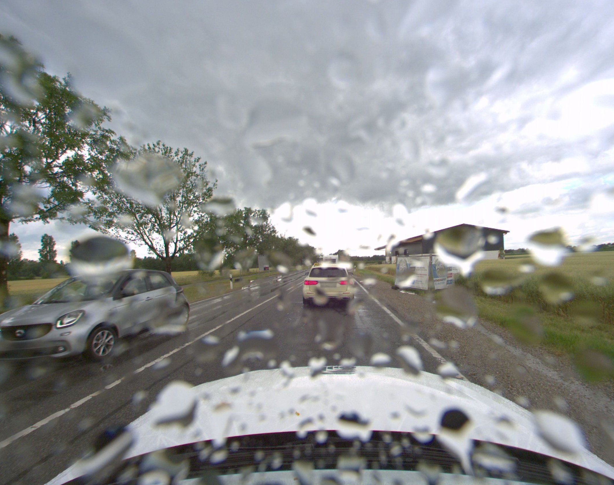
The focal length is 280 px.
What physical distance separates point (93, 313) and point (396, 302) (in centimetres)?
893

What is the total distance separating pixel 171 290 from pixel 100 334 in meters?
1.86

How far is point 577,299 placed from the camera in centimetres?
705

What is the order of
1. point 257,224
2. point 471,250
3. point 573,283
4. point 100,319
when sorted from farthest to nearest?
point 471,250 > point 257,224 > point 573,283 > point 100,319

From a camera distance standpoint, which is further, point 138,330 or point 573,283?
point 573,283

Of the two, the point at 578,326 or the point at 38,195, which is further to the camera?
the point at 38,195

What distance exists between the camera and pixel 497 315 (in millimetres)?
6787

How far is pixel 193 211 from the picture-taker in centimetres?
3290

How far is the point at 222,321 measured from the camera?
7710 millimetres

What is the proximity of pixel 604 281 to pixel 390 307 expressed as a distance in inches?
235

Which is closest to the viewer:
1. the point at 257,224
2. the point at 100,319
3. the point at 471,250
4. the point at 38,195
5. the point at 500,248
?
the point at 100,319

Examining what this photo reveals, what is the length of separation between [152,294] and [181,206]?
1012 inches

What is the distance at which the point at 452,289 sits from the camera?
14.7 m

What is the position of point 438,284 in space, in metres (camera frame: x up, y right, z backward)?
(-2.09, 6.69, -13.51)

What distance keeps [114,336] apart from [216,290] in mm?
14616

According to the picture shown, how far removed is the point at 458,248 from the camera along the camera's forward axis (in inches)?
2846

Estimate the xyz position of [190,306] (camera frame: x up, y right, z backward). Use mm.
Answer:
(-1756, -3156, -7854)

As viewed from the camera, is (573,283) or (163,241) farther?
(163,241)

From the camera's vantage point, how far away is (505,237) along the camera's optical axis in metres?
71.1

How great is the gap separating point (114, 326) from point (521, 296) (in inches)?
471

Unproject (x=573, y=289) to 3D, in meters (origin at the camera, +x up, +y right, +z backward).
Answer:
(-1.29, 7.44, -7.14)

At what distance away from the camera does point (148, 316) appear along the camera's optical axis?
6090 mm

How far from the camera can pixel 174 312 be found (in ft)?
23.6
